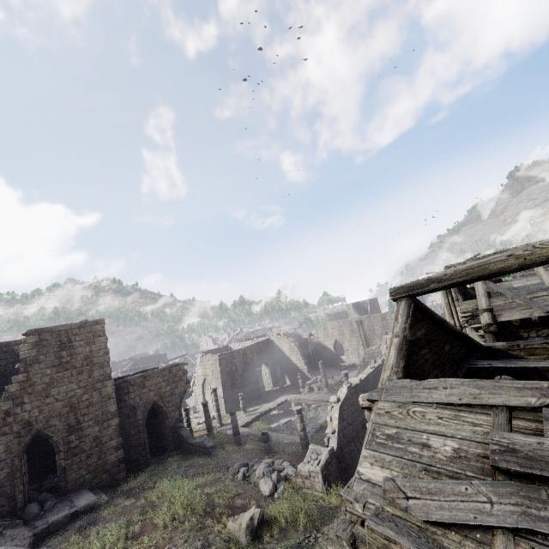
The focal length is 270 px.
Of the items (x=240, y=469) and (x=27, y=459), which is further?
(x=27, y=459)

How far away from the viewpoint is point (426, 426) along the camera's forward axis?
4277 millimetres

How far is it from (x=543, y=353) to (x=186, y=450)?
22319 mm

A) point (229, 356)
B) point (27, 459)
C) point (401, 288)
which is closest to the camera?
point (401, 288)

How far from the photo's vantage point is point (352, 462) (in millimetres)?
15422

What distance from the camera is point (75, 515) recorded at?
46.0ft

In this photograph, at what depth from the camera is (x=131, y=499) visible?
45.8 ft

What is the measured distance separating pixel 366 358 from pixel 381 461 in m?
29.8

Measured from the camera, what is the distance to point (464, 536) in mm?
3094

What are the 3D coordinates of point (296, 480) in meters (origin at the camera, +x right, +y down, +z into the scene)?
(1.14, 10.72, 14.27)

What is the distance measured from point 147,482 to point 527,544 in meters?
19.3

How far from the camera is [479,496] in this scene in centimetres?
318

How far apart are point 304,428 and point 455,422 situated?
15429mm

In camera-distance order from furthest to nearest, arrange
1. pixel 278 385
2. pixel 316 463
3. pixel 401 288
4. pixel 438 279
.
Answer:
1. pixel 278 385
2. pixel 316 463
3. pixel 401 288
4. pixel 438 279

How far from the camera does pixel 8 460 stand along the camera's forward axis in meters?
14.4

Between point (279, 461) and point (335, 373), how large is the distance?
25.1 meters

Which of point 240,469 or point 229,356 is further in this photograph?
point 229,356

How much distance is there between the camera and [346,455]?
15.2 meters

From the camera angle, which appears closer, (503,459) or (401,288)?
(503,459)

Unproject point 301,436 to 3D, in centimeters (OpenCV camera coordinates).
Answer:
(171, 1023, 1736)

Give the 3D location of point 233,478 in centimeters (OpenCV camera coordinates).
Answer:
(-222, 1108, 1493)

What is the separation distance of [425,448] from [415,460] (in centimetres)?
22

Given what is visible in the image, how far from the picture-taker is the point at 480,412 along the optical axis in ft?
13.2
